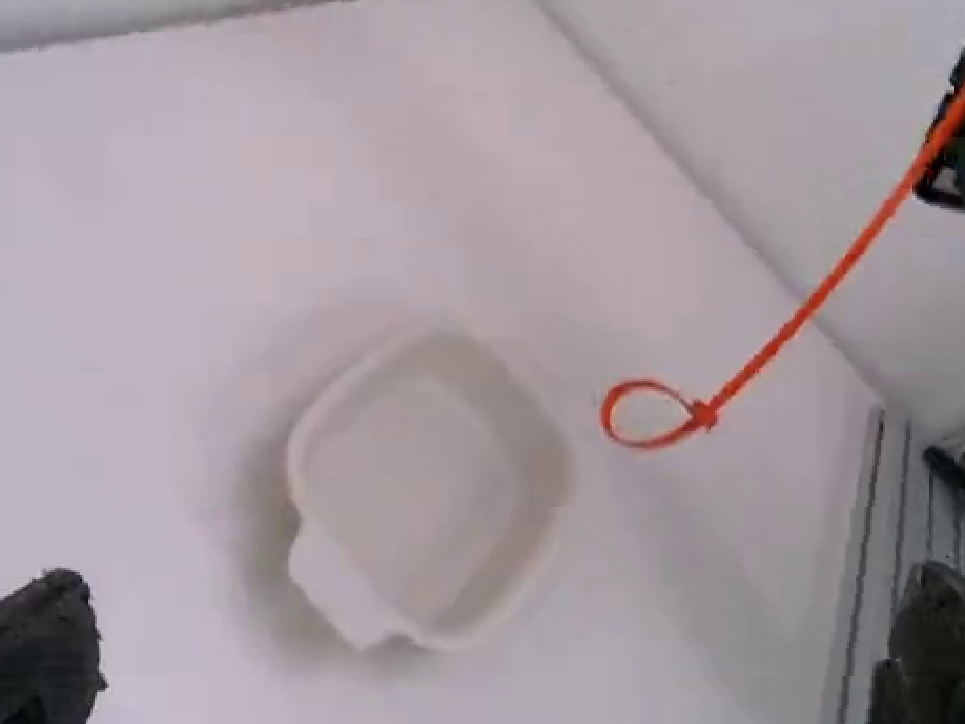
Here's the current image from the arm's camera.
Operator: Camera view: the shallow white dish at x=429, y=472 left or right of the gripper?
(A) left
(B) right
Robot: A
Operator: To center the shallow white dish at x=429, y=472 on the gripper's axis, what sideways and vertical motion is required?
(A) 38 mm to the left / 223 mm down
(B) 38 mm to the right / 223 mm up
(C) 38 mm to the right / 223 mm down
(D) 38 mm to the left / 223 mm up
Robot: A
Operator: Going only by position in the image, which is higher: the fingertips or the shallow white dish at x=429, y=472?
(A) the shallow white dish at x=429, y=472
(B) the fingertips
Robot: A
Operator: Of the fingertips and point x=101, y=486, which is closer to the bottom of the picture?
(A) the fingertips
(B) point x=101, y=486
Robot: A
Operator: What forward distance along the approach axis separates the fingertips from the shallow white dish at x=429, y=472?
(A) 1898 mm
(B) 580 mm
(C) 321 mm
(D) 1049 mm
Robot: C
